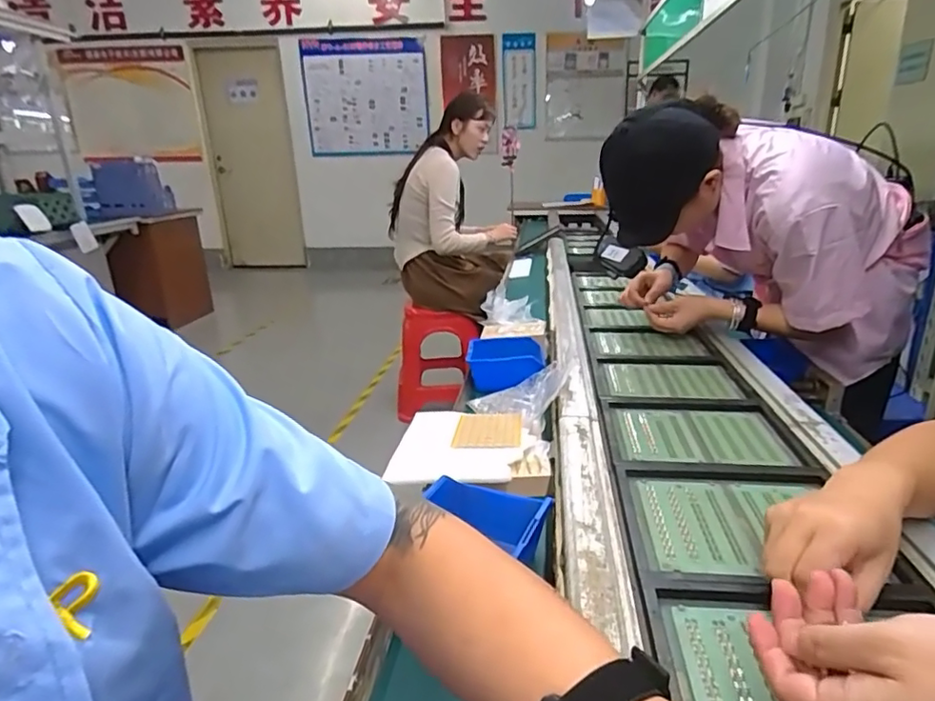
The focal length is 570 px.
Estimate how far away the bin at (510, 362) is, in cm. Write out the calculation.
Endpoints: (466, 362), (546, 362)
Physical size: about 14.4 cm
Size in the image = 546 - 466 = 80 px
Distance from the camera = focal length * physical size / size in the image = 570 * 14.4 / 80 = 102.6 cm
